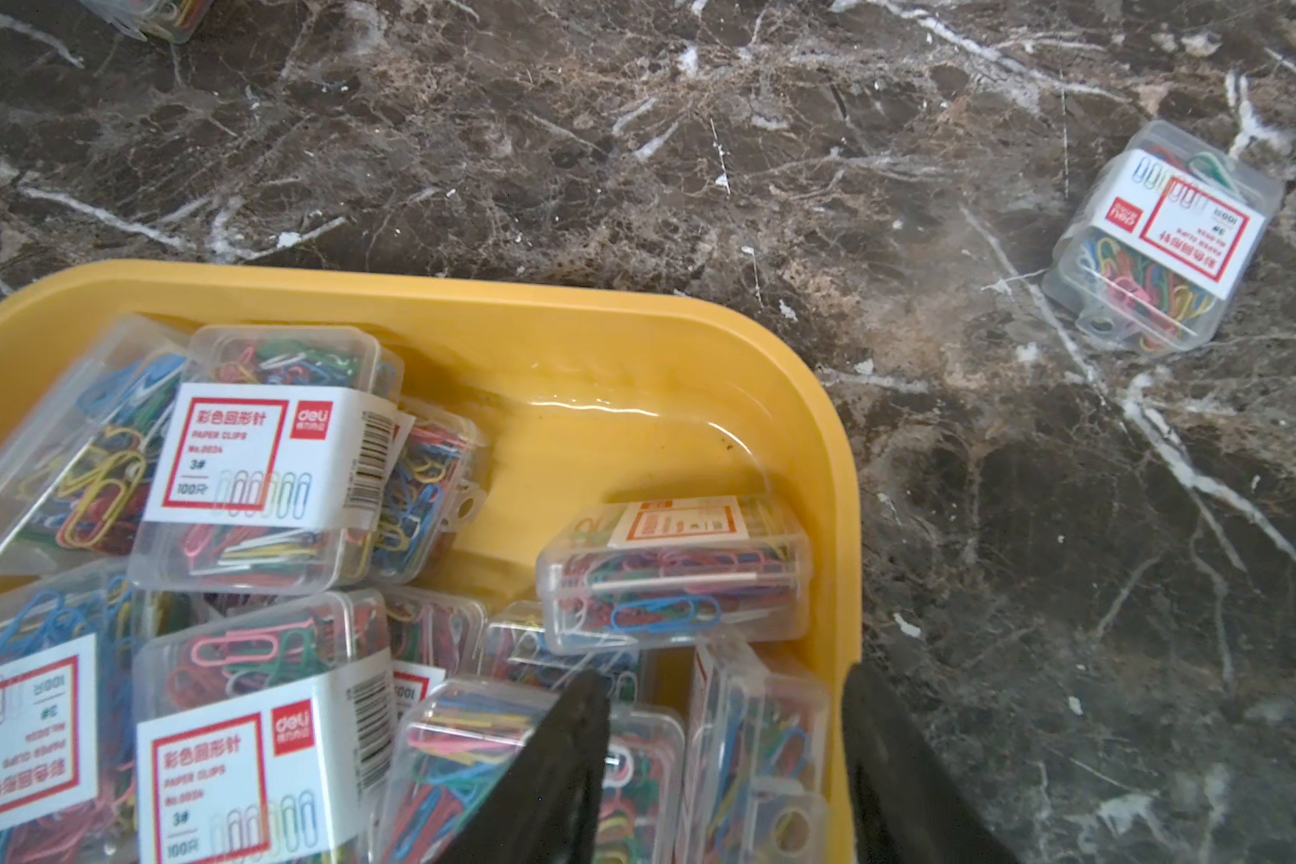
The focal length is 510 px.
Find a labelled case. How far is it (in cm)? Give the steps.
Pixel: (654, 572)
Opposite edges: (537, 582), (812, 563)
Apparent size = √((812 − 537)² + (582 − 563)²) = 276 px
Physical size ≈ 7.0 cm
Depth = focal length × physical size ÷ apparent size = 510 × 7.0 ÷ 276 = 12.9 cm
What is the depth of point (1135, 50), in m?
0.22
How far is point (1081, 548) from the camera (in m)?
0.18
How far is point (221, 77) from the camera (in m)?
0.23
